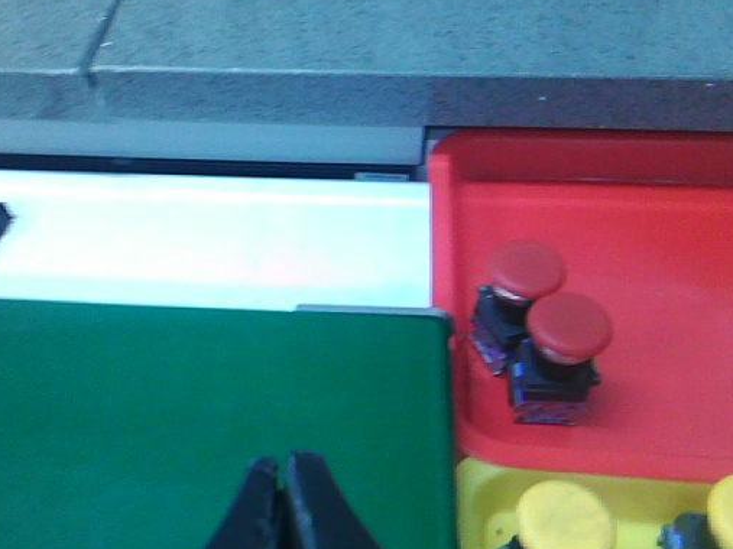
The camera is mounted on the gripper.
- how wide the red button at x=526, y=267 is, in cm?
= 3.6
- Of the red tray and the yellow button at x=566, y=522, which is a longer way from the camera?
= red tray
